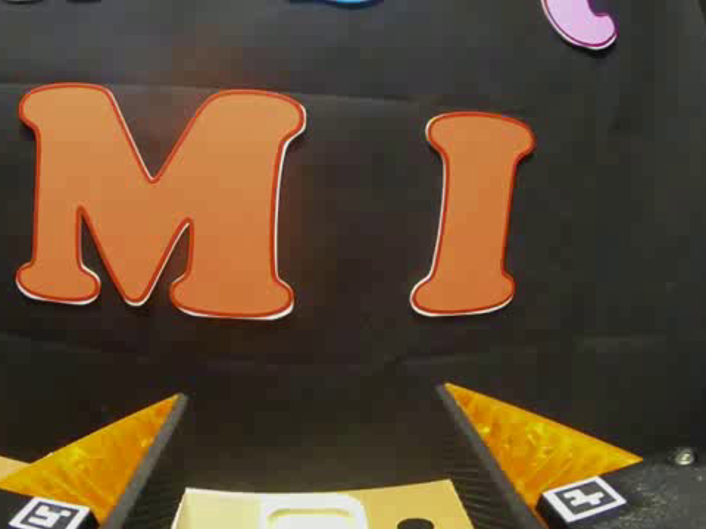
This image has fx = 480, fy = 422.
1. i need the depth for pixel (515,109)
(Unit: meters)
Looks like 0.554 m.
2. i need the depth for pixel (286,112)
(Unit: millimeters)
That's 494 mm.
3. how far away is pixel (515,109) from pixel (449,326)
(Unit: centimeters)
~32.8 cm
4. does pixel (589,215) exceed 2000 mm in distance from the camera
no
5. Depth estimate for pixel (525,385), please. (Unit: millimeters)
653 mm.
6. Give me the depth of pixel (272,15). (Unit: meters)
0.475 m.
